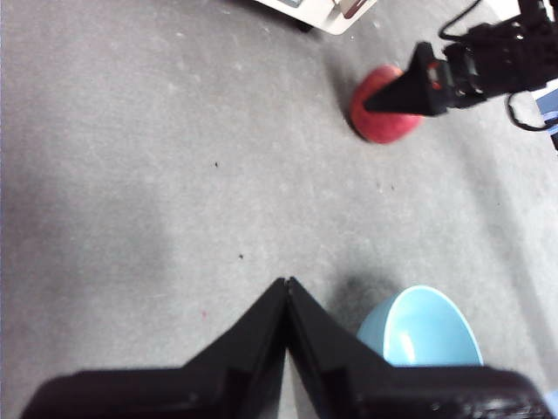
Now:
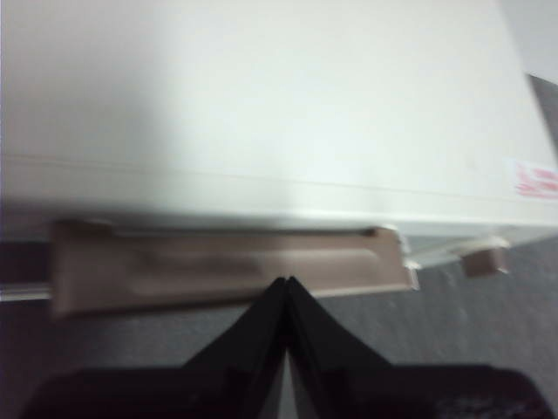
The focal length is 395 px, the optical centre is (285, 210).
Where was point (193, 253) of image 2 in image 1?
out of view
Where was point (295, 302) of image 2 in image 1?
on the gripper
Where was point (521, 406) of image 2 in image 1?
on the gripper
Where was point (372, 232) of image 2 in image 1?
out of view
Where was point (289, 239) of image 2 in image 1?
out of view
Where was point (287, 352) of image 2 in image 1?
on the gripper
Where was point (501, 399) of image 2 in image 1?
on the gripper
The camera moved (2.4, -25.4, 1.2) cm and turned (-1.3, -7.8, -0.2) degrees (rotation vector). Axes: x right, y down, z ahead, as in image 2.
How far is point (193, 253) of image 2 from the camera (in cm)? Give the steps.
Match in image 1: out of view, so can't triangulate
Depth by eye: about 13.2 cm
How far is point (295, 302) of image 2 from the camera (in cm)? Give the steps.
Match in image 1: it moves with the camera, so can't triangulate
Depth by eye: about 10.9 cm
